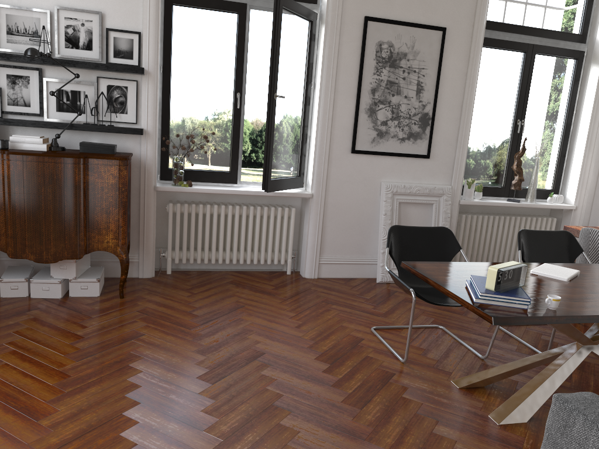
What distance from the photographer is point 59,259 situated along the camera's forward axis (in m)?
4.18

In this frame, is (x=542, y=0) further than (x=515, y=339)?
Yes

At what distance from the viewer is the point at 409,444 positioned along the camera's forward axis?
2.70 m

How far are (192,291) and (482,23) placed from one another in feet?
13.1

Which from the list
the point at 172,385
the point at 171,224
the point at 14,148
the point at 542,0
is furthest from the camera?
the point at 542,0

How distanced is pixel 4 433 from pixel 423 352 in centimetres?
271

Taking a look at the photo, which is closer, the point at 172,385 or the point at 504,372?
the point at 172,385

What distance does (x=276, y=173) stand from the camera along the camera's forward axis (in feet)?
16.5

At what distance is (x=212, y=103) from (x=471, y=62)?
2.71 metres

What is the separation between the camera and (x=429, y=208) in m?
5.69

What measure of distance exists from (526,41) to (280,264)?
3.73 meters

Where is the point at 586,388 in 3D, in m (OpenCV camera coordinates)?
(1.93, 1.03, 3.48)

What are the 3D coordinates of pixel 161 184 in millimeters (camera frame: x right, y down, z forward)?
(-1344, -499, 5038)

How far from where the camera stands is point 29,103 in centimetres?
447

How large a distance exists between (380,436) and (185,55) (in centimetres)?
390

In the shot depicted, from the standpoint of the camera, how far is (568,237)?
446cm

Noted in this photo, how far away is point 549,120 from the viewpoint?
614 cm

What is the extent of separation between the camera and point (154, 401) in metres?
2.89

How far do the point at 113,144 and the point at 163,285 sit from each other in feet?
4.45

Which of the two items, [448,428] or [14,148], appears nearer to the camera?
[448,428]

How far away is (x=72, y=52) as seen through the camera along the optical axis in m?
4.46

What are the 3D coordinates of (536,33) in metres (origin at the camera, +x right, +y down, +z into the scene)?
(2.66, -2.28, 5.82)

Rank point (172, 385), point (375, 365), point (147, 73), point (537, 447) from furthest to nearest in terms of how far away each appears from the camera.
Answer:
point (147, 73) > point (375, 365) > point (172, 385) > point (537, 447)
